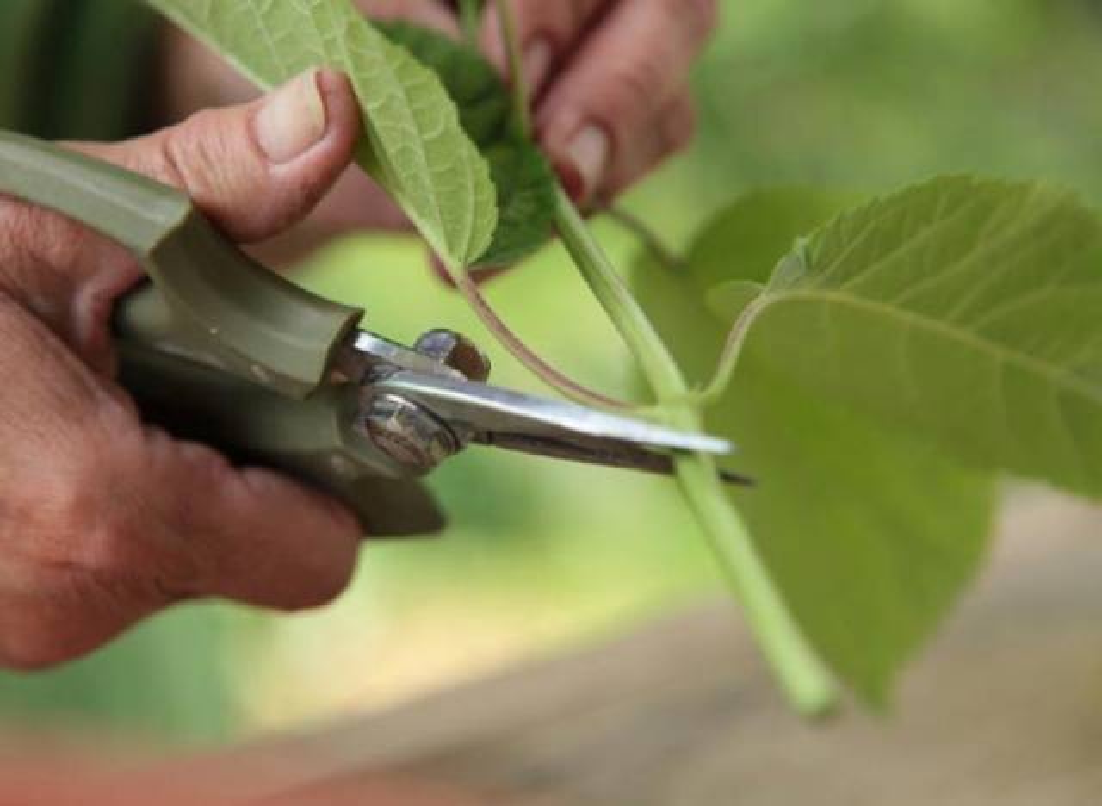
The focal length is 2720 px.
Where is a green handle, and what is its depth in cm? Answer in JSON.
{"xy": [281, 434], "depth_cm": 46.0}
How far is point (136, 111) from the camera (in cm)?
69.7
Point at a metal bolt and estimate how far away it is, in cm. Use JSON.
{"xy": [410, 434], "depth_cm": 42.4}
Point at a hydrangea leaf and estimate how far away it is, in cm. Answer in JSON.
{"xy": [823, 462], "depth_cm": 53.2}
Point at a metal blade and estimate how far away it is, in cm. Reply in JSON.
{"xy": [536, 417], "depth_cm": 40.4}
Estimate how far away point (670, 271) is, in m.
0.515
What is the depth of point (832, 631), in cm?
52.7
